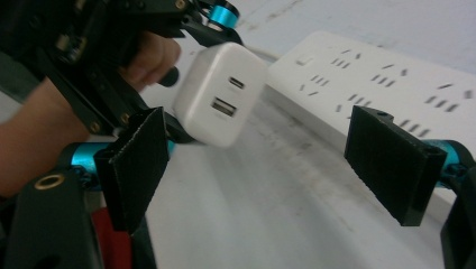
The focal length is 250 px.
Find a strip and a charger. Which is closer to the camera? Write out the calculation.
Strip: at (387, 84), depth ≈ 18.3 cm
Charger: at (221, 95), depth ≈ 11.7 cm
Depths: 11.7 < 18.3
Answer: charger
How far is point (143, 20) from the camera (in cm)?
15.1
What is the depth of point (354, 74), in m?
0.203
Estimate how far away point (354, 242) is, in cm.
15.7
